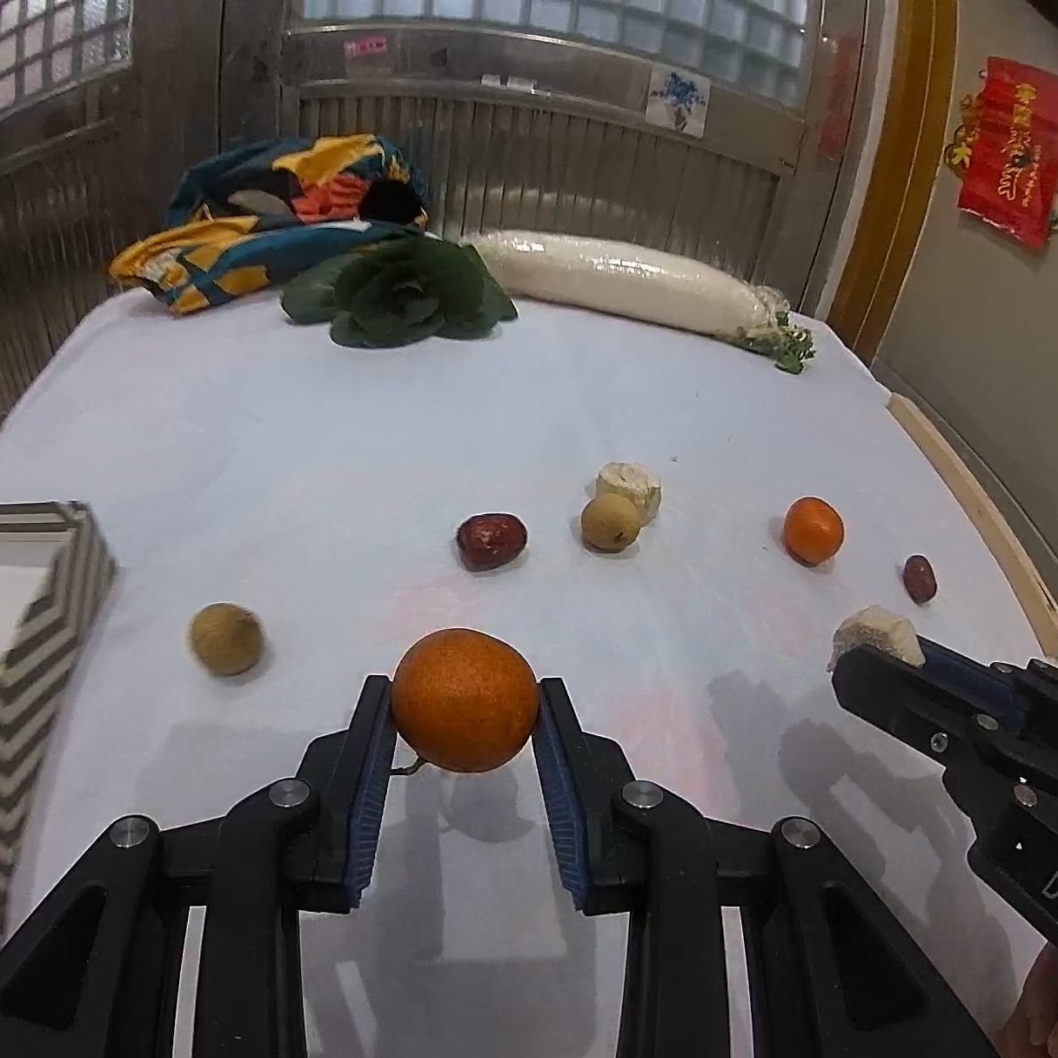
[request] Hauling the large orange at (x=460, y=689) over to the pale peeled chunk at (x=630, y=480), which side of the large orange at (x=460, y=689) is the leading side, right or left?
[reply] right
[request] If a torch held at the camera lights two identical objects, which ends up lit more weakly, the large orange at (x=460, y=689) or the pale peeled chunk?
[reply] the pale peeled chunk
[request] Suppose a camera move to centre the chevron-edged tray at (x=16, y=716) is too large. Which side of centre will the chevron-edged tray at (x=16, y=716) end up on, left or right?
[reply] right
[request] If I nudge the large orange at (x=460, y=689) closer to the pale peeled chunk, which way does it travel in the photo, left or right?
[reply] right
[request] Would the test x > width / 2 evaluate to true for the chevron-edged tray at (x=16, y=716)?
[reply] no
